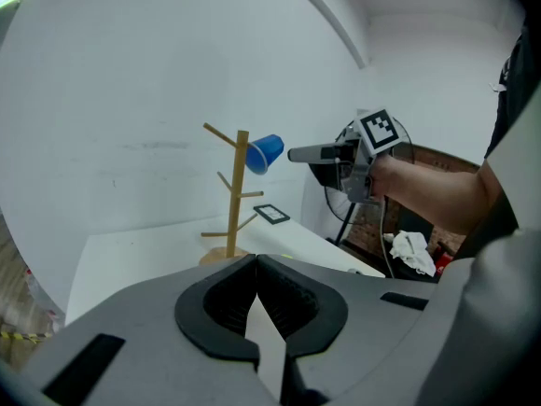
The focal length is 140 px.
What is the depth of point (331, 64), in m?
0.73
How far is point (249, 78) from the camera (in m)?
0.47
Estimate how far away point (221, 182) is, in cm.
55.7
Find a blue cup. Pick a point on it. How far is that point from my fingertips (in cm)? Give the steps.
Where the fingertips would meet: at (261, 251), depth ~ 11.0 cm
Blue cup: at (264, 150), depth ~ 26.4 cm
Ahead = object depth - fingertip depth = 26.4 - 11.0 = 15.4 cm
Right of the fingertips ~ 1.6 cm
Down from the fingertips ~ -12.3 cm
Distance = sqrt(ahead**2 + right**2 + down**2) = sqrt(15.4**2 + 1.6**2 + (-12.3)**2) = 19.8 cm
